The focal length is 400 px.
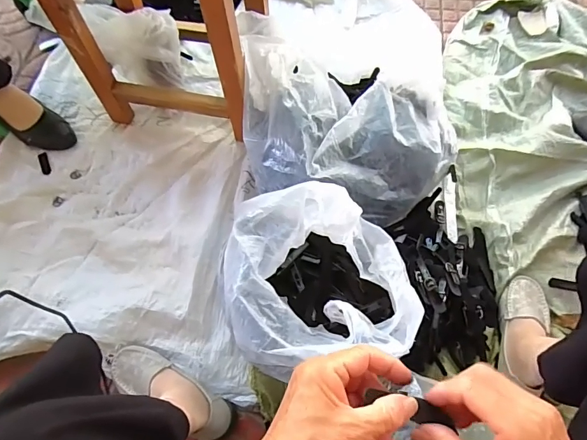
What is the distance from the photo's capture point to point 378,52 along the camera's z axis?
0.935 metres

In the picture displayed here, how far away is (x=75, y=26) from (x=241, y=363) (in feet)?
2.011

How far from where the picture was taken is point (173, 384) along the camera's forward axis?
1.892 ft

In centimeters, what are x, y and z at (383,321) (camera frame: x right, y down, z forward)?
(13.7, 15.6, 59.2)

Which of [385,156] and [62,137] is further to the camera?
[62,137]

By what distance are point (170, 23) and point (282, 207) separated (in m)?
0.448

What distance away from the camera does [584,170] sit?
774 millimetres

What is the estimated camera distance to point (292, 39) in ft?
3.169

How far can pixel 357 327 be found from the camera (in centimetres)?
53.7

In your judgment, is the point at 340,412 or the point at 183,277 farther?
the point at 183,277

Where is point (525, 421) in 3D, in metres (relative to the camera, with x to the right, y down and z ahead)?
(0.136, 0.118, 0.221)

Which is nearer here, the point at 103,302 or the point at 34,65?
the point at 103,302

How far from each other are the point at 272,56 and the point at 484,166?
1.507ft

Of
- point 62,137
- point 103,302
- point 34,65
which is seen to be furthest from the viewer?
point 34,65

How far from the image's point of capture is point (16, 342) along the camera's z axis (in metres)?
0.648

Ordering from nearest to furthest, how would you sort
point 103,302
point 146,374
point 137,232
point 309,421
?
point 309,421
point 146,374
point 103,302
point 137,232

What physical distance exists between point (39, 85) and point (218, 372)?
752 mm

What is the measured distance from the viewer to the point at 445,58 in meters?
0.934

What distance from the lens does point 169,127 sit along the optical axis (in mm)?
867

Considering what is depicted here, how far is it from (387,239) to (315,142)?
0.203 meters

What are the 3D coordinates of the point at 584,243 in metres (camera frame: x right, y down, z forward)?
(0.534, 0.044, 0.713)

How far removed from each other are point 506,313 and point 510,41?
0.651 metres

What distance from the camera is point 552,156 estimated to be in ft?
2.516
